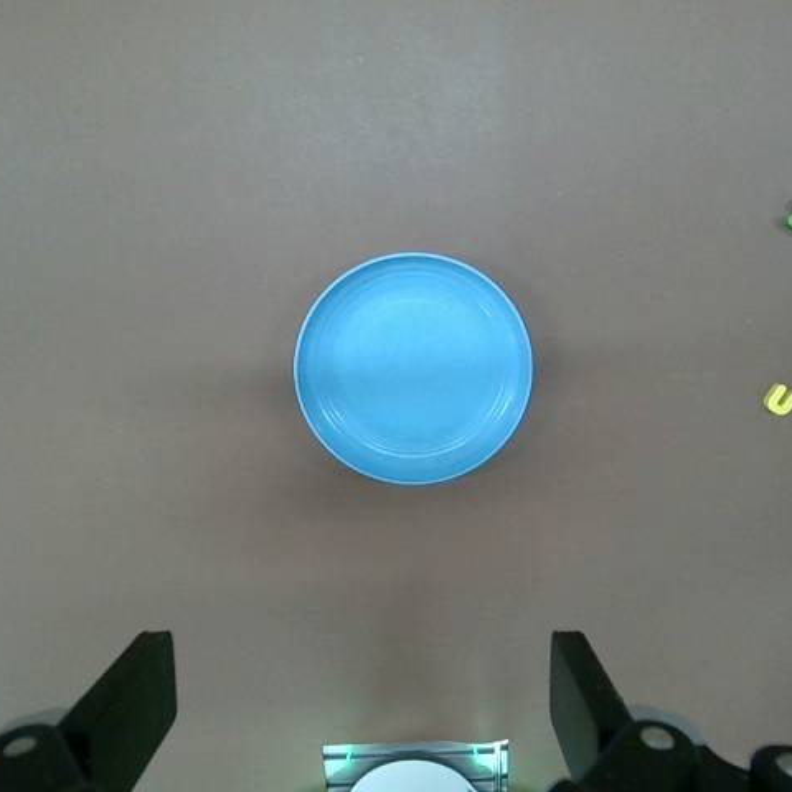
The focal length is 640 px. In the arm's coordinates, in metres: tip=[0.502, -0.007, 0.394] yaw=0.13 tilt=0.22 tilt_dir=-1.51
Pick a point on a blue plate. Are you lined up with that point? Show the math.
Blue plate: at (411, 362)
Where the gripper would land: (397, 335)
Offset right in the picture ≈ 0.011 m
Offset up in the picture ≈ -0.023 m
Picture right, in the arm's axes = (cos(yaw), sin(yaw)) = (cos(0.13), sin(0.13)) = (0.992, 0.130)
Picture up, in the arm's axes = (-sin(yaw), cos(yaw)) = (-0.130, 0.992)
Move = offset right × picture right + offset up × picture up = 0.011 × (0.992, 0.130) + (-0.023) × (-0.130, 0.992) = (0.014, -0.021) m
New position = tip + move = (0.502, -0.007) + (0.014, -0.021) = (0.516, -0.028) m
Length of the move = √(0.014² + (-0.021)²) = 0.025 m
Lined up (within 0.02 m)? 0.025 ≥ 0.02, so no
